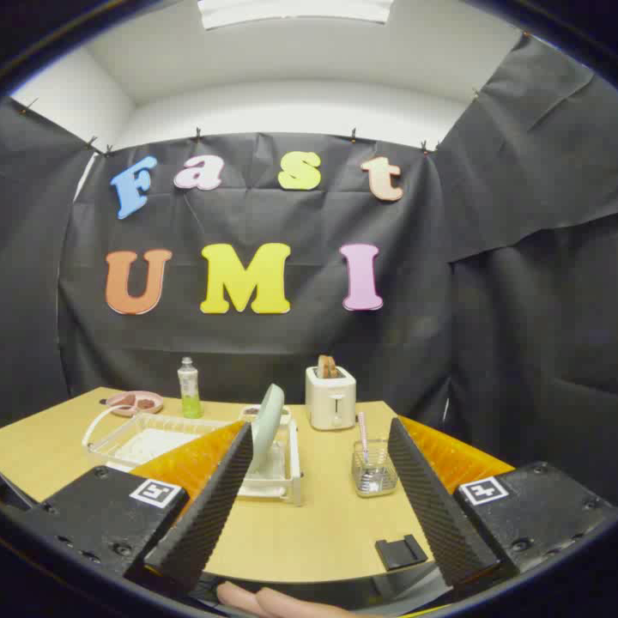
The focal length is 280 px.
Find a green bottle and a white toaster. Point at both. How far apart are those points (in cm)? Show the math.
Green bottle: at (189, 390), depth ~ 73.4 cm
White toaster: at (331, 396), depth ~ 70.8 cm
Difference across the image ~ 42.3 cm
Depth difference = 73.4 - 70.8 = 2.6 cm
Total distance = sqrt(difference across the image**2 + depth difference**2) = sqrt(42.3**2 + 2.6**2) = 42.4 cm
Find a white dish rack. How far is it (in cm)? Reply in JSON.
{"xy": [291, 481], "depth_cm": 36.0}
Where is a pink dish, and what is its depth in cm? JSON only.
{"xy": [135, 402], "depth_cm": 72.8}
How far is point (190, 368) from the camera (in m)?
0.755
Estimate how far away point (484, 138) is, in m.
0.705
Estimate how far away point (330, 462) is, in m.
0.529
